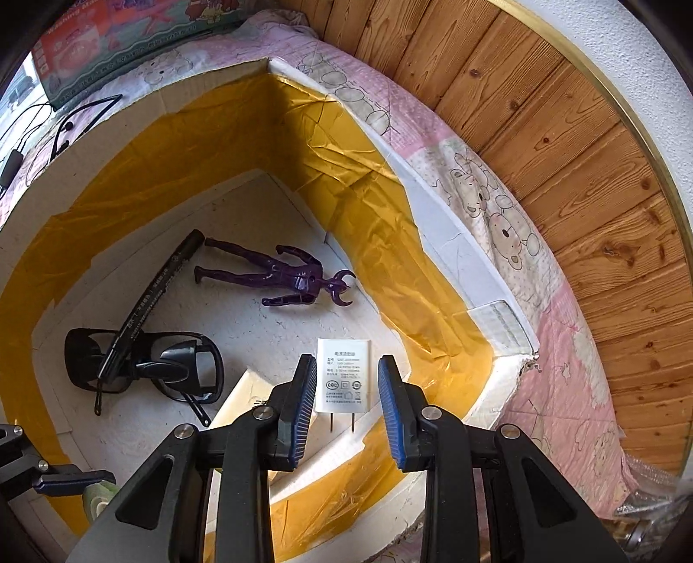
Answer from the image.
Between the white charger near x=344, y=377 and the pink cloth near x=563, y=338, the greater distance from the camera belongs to the pink cloth.
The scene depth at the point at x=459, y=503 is 4 centimetres.
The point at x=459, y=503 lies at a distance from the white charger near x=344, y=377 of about 7 centimetres.
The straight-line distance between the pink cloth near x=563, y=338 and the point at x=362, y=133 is 35 centimetres.
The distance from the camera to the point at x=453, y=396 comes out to 13 centimetres.
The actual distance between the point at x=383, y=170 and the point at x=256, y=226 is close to 13 centimetres.
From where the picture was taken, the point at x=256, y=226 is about 20 centimetres away.
